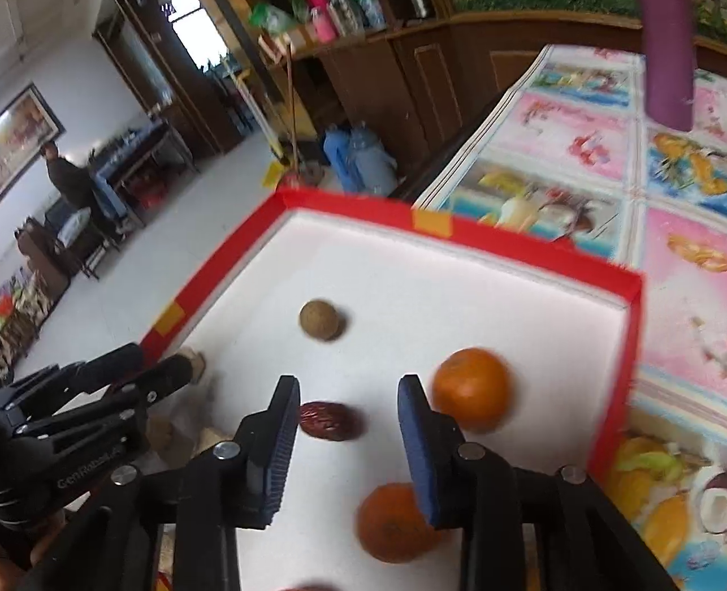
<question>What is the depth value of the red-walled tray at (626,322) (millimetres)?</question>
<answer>135 millimetres</answer>
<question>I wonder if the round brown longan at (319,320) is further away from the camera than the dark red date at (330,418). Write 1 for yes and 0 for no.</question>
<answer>1</answer>
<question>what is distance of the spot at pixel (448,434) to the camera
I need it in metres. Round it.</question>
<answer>0.09 metres</answer>
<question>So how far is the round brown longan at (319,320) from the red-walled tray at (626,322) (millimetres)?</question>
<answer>159 millimetres</answer>
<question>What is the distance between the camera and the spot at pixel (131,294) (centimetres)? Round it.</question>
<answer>207 centimetres</answer>
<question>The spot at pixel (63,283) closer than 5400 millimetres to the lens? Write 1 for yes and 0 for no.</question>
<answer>1</answer>
